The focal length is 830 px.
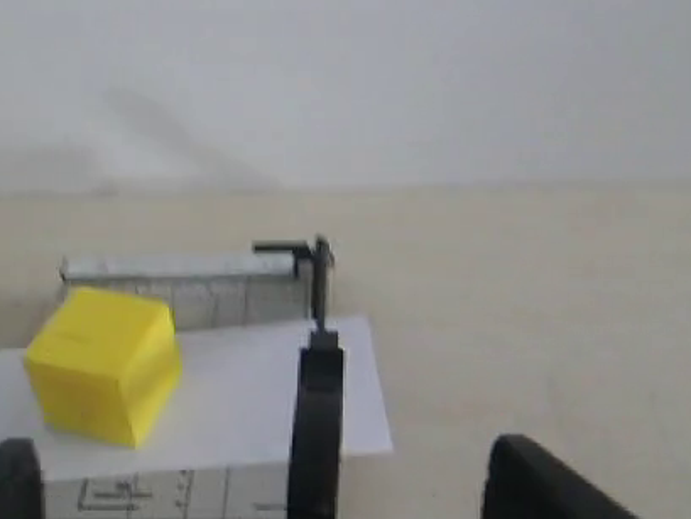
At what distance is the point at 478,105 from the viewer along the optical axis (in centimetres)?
66.4

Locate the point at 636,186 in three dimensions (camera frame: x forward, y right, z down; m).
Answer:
(0.713, 0.236, -0.059)

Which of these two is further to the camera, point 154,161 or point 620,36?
point 154,161

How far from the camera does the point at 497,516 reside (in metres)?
0.115

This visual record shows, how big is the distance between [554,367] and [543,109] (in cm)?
21.7

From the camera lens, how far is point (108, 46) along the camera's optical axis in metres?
0.625

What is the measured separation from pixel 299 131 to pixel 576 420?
1.021 feet

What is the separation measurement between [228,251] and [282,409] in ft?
0.686

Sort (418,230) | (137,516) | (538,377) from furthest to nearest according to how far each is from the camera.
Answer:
(418,230) > (538,377) > (137,516)

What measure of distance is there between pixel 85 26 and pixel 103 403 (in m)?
0.313

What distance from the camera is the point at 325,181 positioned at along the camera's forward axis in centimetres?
71.5

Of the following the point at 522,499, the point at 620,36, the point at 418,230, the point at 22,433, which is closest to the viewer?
the point at 522,499

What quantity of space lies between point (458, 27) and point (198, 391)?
323 mm

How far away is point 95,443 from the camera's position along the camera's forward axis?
467 millimetres

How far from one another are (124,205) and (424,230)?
261 mm

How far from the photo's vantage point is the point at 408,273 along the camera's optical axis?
2.087 ft

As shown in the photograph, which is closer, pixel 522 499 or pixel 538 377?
pixel 522 499

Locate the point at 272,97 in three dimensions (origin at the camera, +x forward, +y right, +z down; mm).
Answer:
(656, -57, -128)

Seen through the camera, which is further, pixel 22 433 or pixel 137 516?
pixel 22 433

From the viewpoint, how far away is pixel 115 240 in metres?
0.677

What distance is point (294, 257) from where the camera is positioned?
586 mm

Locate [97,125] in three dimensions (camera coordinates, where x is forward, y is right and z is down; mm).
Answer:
(676, -205, -111)

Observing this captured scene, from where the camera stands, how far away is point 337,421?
0.315 metres
